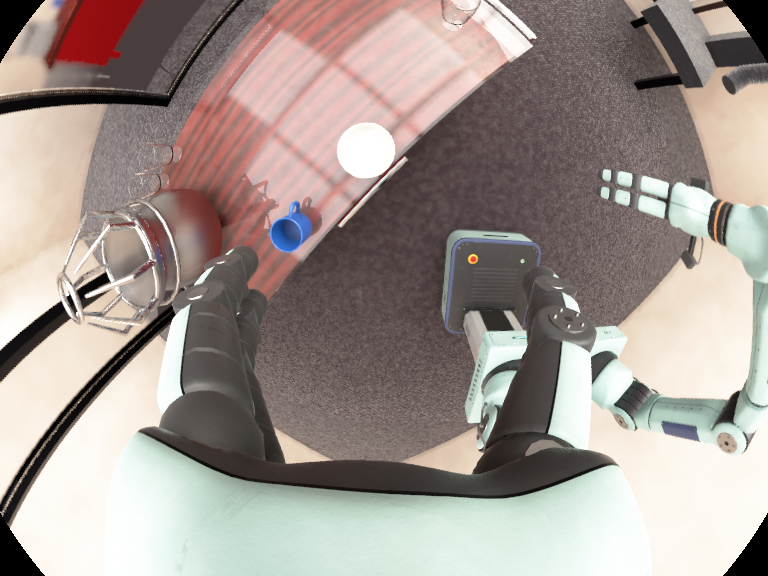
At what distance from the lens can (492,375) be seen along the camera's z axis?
2.127ft

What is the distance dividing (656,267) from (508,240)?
1656mm

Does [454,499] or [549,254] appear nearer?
[454,499]

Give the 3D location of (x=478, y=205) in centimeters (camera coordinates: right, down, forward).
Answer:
(52.4, -45.7, 137.7)

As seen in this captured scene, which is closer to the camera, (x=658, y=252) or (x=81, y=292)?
(x=81, y=292)

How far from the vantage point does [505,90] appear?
1.070 meters

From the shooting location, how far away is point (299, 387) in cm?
210.5

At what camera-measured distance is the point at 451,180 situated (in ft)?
4.367

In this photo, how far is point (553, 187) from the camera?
127.9 cm

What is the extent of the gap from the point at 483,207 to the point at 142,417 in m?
3.041

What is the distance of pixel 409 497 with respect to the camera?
2.5 cm

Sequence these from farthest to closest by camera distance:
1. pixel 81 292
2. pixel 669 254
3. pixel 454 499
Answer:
pixel 669 254, pixel 81 292, pixel 454 499

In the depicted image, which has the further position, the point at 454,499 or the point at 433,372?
the point at 433,372

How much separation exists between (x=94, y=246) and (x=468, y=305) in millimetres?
1479

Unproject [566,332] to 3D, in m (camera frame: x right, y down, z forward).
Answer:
(0.065, 0.016, 0.079)

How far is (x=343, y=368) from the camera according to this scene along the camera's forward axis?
1958 mm

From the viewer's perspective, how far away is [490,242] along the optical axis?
1.206 m

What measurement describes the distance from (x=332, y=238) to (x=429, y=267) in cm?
59.2

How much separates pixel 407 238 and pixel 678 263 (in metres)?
2.466

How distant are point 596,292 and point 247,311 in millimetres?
2156

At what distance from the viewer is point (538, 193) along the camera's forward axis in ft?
4.288

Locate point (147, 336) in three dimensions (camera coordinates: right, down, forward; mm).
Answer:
(-1738, 356, 1408)

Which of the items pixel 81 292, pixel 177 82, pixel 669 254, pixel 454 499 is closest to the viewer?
pixel 454 499
